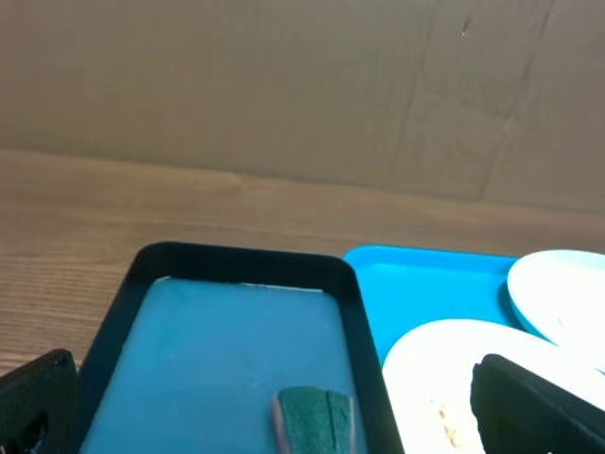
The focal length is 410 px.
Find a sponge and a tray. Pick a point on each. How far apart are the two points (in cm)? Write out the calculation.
Sponge: pixel (313, 410), depth ~ 24.6 cm
Tray: pixel (233, 325), depth ~ 33.4 cm
Gap across the image ~ 6.4 cm
Depth gap = 33.4 - 24.6 = 8.8 cm
Total distance = sqrt(gap across the image**2 + depth gap**2) = sqrt(6.4**2 + 8.8**2) = 10.9 cm
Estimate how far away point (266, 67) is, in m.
0.555
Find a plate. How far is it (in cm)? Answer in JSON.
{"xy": [439, 351], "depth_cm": 31.4}
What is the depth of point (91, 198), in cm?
50.5
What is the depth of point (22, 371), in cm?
7.9
